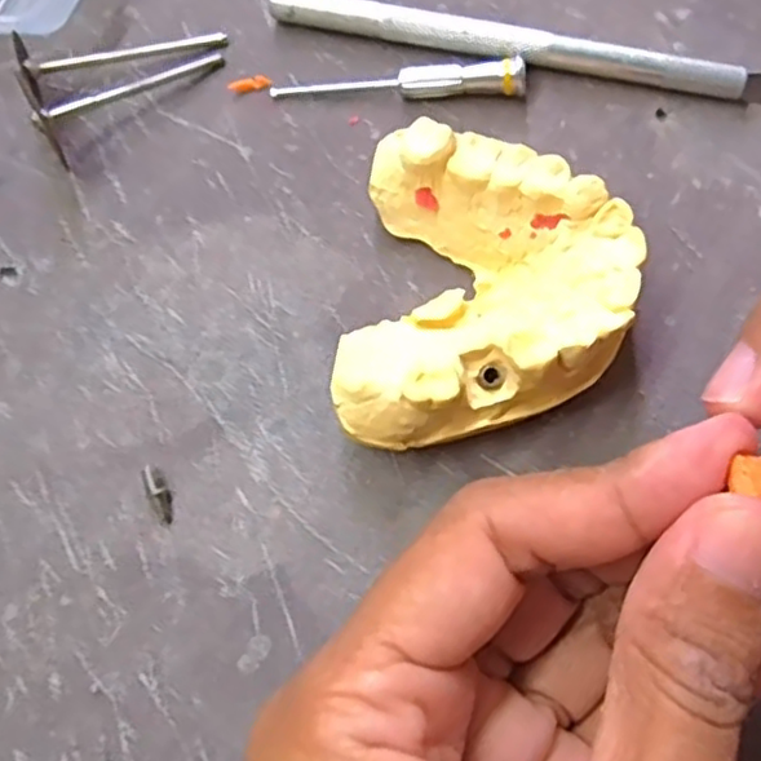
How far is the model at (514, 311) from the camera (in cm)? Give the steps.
Edge pixels: (425, 116), (425, 449)
Real size parallel to the image plane ≈ 7.0 cm
Apparent size = 449 - 116 = 333 px
Focal length ≈ 780 px
Distance from the camera = focal length * real size / apparent size = 780 * 7.0 / 333 = 16.4 cm
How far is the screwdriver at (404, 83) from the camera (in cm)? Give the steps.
Edge pixels: (269, 88), (526, 78)
Real size parallel to the image plane ≈ 6.1 cm
Apparent size = sqrt((526 - 269)^2 + (88 - 78)^2) = 257 px
Distance from the camera = focal length * real size / apparent size = 780 * 6.1 / 257 = 18.5 cm
